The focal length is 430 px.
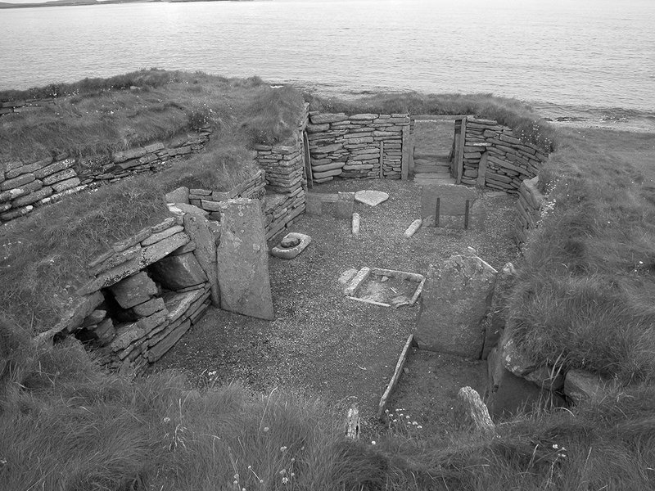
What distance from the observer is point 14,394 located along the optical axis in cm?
398

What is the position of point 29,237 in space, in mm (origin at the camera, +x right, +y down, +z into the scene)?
(-4538, -118, 6605)

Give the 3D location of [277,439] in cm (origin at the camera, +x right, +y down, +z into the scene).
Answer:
(-39, 153, 343)

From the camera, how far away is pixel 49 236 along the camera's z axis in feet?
21.4

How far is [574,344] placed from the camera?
466cm

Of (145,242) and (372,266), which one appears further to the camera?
(372,266)

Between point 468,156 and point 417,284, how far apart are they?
23.7ft

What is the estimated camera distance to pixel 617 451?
324cm

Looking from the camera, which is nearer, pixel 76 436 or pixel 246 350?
pixel 76 436

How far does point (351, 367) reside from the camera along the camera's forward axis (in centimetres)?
691

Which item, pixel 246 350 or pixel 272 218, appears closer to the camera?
pixel 246 350

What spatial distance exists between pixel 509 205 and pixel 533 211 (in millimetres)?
3197

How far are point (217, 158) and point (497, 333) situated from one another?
24.3 feet

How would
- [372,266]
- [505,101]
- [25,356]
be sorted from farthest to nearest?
1. [505,101]
2. [372,266]
3. [25,356]

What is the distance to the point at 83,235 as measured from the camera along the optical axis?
6.54 m

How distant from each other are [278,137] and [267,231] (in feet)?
9.28

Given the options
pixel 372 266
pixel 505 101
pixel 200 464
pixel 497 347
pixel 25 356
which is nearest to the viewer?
pixel 200 464

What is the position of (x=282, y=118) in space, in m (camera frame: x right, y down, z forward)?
(-1.28, -3.64, 12.43)

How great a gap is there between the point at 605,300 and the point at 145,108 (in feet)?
40.0

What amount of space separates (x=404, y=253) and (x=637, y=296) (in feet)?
18.1

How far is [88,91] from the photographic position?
1619 centimetres

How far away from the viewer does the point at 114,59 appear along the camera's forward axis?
43.3 m

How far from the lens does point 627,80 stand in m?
35.7
